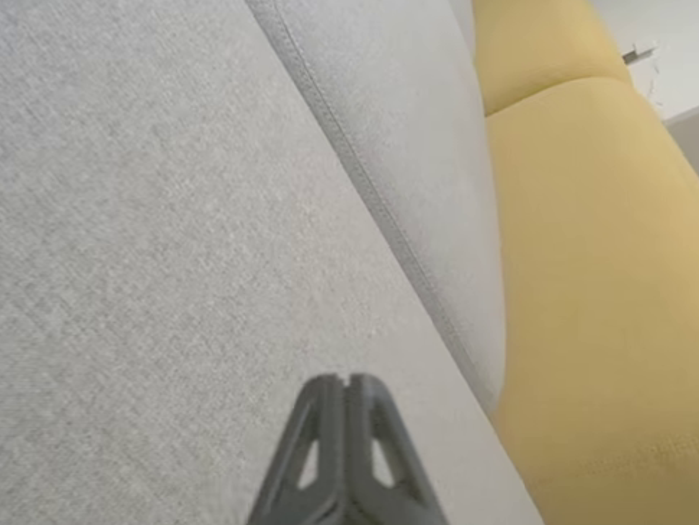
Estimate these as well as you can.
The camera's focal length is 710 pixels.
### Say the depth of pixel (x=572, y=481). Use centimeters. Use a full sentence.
The z-distance from the camera to pixel (x=572, y=481) is 79.0cm.

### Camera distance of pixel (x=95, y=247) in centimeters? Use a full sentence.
Pixel (x=95, y=247) has a depth from the camera of 20.9cm.

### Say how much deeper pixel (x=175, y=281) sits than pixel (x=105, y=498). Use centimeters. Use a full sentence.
The front-to-back separation from pixel (x=105, y=498) back to pixel (x=175, y=281) is 5.8cm.

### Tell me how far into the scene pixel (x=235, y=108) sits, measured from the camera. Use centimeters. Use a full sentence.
In this image, the depth of pixel (x=235, y=108) is roughly 33.4cm.

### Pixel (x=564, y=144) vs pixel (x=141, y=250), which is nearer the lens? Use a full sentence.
Of pixel (x=564, y=144) and pixel (x=141, y=250), the lower depth value goes to pixel (x=141, y=250).

